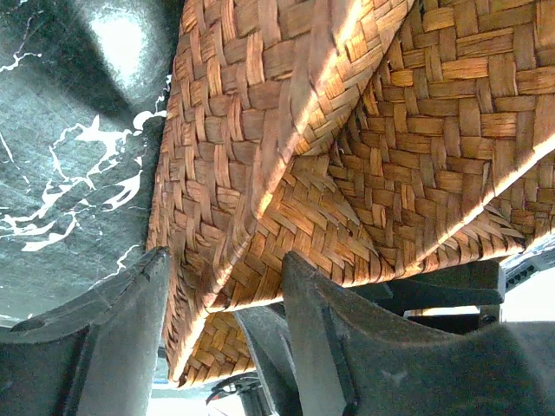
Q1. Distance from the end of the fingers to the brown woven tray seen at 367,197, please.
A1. Around 8.1 cm to the brown woven tray seen at 367,197.

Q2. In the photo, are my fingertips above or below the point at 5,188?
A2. In the photo, the fingertips are below the point at 5,188.

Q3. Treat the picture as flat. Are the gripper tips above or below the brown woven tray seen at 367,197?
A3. In the picture, the gripper tips are below the brown woven tray seen at 367,197.

